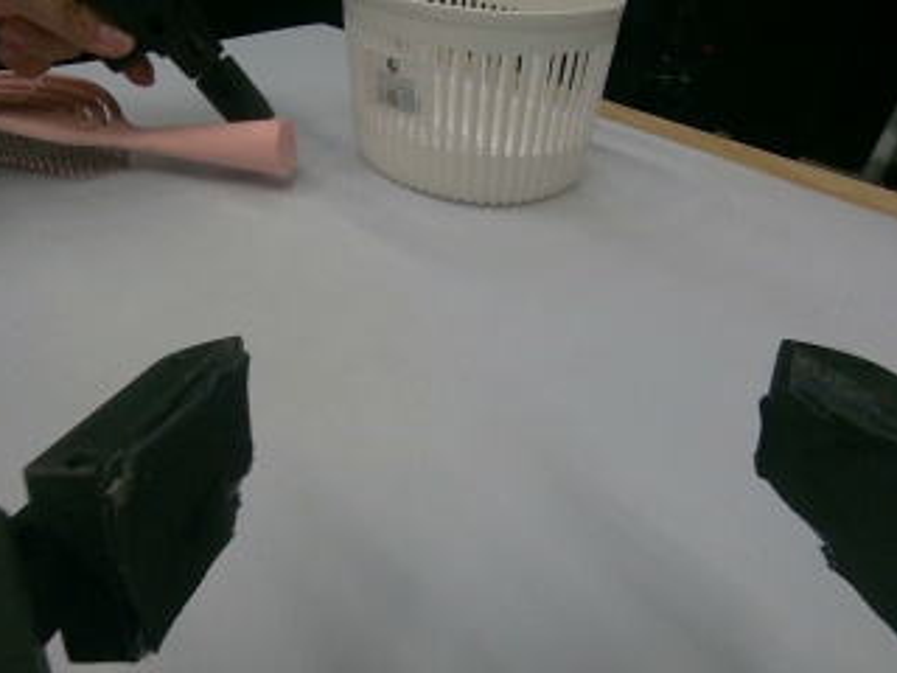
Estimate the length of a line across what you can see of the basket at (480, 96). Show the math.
Physical size: about 13.9 cm
Edge pixels: (351, 102), (598, 102)
Size in pixels = 598 - 351 = 247 px
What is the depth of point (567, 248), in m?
0.31
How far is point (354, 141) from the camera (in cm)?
40.7
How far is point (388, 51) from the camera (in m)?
0.31
